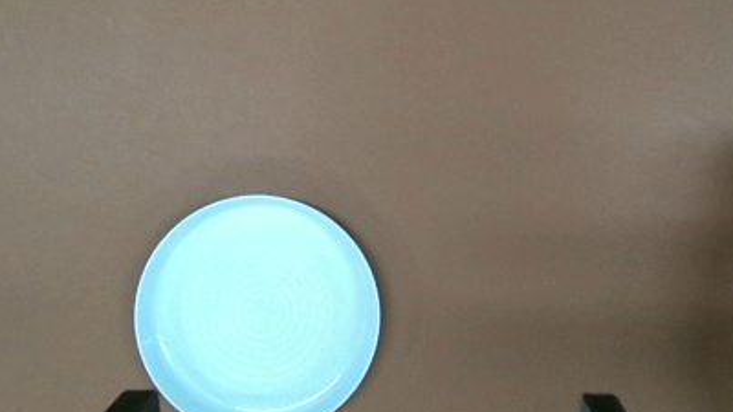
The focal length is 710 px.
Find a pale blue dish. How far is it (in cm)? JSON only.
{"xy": [259, 317], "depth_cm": 55.3}
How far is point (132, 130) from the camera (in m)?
0.555
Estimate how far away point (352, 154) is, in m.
0.560
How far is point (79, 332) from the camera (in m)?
0.553
